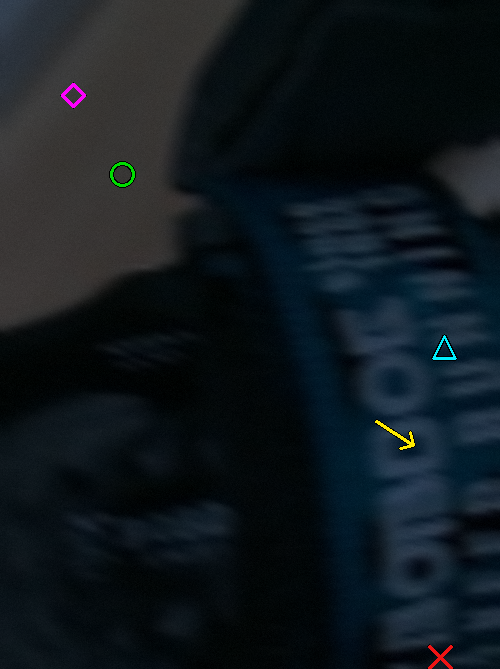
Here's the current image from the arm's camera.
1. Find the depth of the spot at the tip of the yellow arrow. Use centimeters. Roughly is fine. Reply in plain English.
I'd estimate 8 centimetres.
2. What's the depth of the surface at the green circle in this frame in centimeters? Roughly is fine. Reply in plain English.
20 centimetres or so.
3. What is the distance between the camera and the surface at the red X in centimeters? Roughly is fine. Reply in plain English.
The camera is 8 centimetres from the surface at the red X.
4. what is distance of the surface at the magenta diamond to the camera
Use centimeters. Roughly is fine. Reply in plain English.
Its depth is about 21 centimetres.
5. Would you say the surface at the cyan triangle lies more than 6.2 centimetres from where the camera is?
yes
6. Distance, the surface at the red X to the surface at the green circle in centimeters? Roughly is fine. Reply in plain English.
approx 14 centimetres
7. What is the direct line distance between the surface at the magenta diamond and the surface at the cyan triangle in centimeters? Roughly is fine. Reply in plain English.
Roughly 15 centimetres in a straight line.
